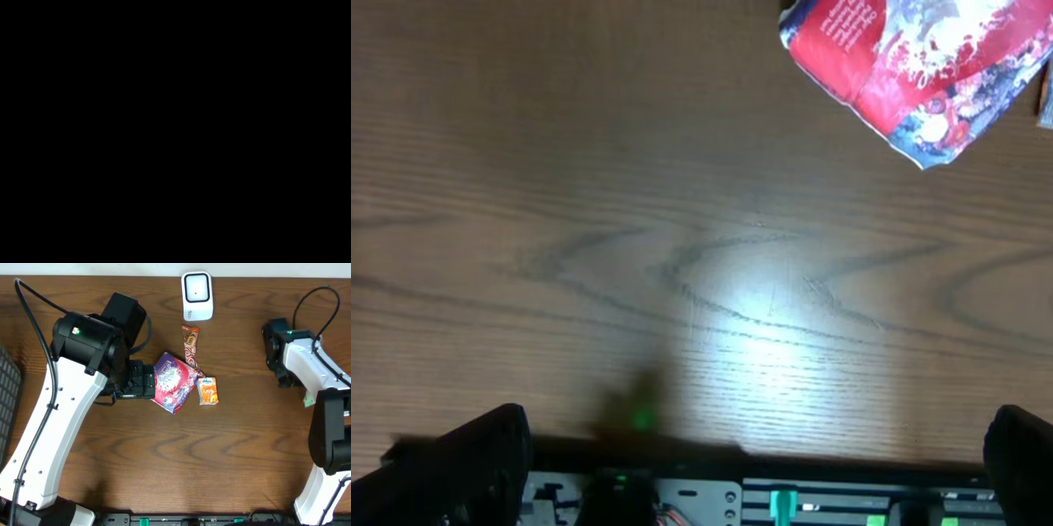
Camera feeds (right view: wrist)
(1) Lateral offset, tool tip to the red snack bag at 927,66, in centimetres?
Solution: right: 9.2
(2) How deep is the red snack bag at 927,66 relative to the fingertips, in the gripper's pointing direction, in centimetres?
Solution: 19.9
